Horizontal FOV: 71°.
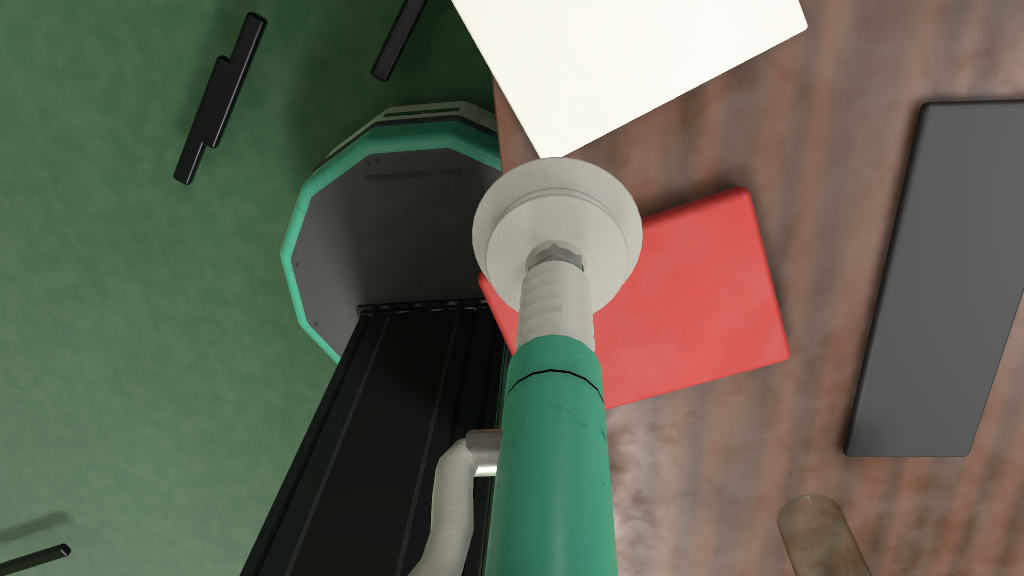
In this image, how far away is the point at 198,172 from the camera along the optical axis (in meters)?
1.488

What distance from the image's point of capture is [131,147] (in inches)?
57.86

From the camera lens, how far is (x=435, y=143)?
117.7 cm

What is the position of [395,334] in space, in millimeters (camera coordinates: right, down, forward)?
(-202, 80, 1242)

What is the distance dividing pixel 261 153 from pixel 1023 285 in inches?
51.00

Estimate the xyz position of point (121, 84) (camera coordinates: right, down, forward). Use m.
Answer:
(-0.767, -0.400, 1.409)

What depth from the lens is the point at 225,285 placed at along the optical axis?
161.4cm

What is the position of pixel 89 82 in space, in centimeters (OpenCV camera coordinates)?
(-83.0, -40.4, 141.0)

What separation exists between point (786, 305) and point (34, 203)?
1.556 m

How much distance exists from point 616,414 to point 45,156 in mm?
1360

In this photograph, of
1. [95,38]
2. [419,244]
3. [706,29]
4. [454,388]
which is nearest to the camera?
[706,29]

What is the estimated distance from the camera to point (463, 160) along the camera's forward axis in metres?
1.187

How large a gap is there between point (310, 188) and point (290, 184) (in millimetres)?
291

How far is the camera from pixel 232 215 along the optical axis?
5.023ft

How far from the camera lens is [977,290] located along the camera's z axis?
66.6 cm

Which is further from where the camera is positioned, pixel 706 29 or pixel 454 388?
pixel 454 388

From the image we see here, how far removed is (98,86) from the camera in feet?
4.636

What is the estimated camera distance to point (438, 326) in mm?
1252

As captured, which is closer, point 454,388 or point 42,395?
point 454,388

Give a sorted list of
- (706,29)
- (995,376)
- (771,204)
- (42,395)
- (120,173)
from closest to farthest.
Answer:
1. (706,29)
2. (771,204)
3. (995,376)
4. (120,173)
5. (42,395)

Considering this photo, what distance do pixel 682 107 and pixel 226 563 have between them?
1.972 meters

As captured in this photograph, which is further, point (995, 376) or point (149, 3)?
point (149, 3)

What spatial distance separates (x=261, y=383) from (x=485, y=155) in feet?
2.989
